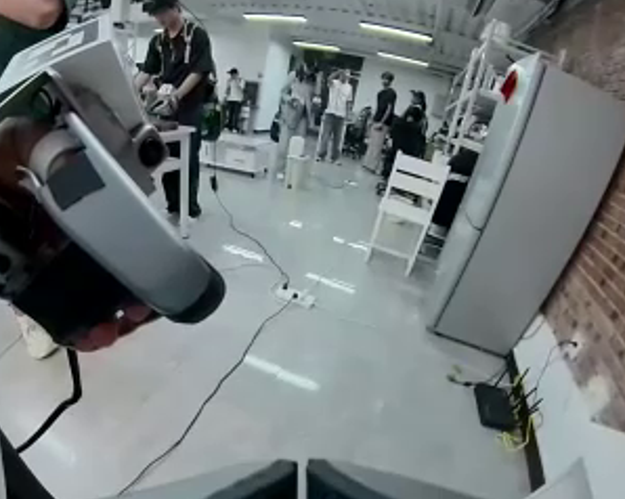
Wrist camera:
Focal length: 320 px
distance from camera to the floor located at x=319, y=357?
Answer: 1.43 m
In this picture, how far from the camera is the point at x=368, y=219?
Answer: 3.40 m
